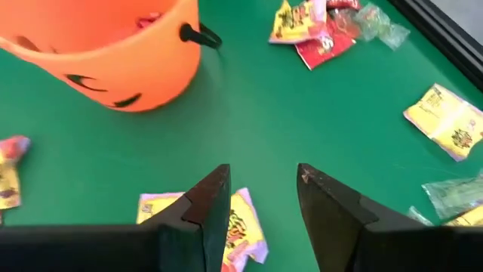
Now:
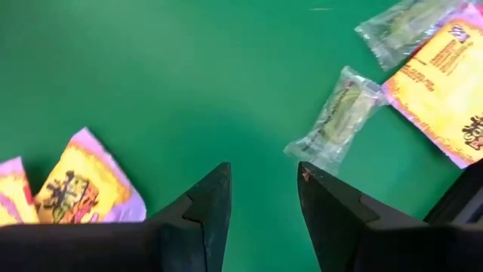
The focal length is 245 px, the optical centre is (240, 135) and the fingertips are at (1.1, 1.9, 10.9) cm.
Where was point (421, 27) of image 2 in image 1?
[467, 199]
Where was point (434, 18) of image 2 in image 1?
[477, 197]
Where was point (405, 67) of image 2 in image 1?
[455, 221]
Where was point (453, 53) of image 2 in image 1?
out of view
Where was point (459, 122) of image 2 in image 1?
out of view
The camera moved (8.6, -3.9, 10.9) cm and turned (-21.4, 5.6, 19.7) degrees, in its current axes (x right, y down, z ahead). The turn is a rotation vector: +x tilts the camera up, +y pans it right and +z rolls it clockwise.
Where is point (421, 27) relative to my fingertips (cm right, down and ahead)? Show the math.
Match in image 1: (467, 199)
Lens distortion: small
With the camera's turn undone = (467, 199) rotated by (21.4, -5.6, -19.7) degrees = (425, 34)
Parallax in y = 34 - 27 = 7 px, too small to triangulate
Depth by eye ≈ 16.5 cm
Right of the camera ≈ 12.4 cm
Down from the camera ≈ -7.4 cm
Offset = (right, down, depth) - fingertips = (12.4, -7.4, 16.5) - (1.1, 1.9, 10.9) = (11.3, -9.3, 5.6) cm
Would the fingertips close on that exact spot? no
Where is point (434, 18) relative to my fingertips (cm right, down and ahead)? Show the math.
Match in image 1: (477, 197)
Lens distortion: small, but the shift is too small to rely on once the turn is undone
Depth by eye ≈ 16.4 cm
Right of the camera ≈ 13.2 cm
Down from the camera ≈ -7.9 cm
Offset = (right, down, depth) - fingertips = (13.2, -7.9, 16.4) - (1.1, 1.9, 10.9) = (12.1, -9.8, 5.5) cm
Would the fingertips close on that exact spot? no
